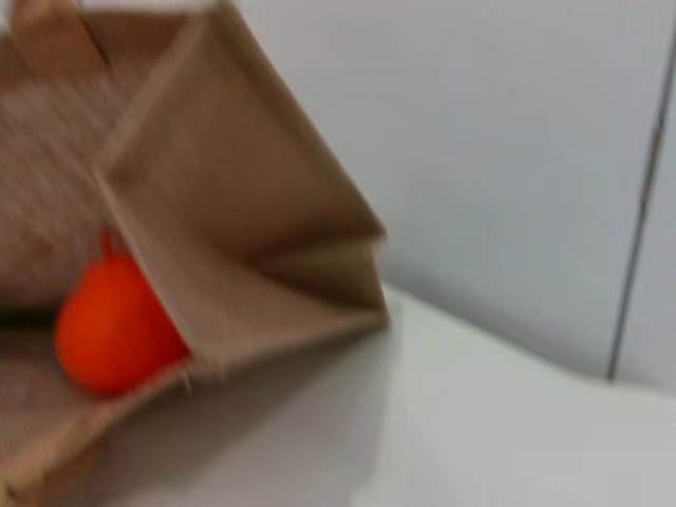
Is the spot at column 10, row 436 more than 20 cm from where the picture was taken? Reply YES or NO.
Answer: YES.
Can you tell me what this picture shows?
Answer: A blurry close-up shows an open brown paper bag lying on its side with a bright orange-red round object inside, in front of a pale wall.
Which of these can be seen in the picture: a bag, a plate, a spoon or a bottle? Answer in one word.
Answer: Bag
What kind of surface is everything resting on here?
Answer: It is a plain, smooth white surface.
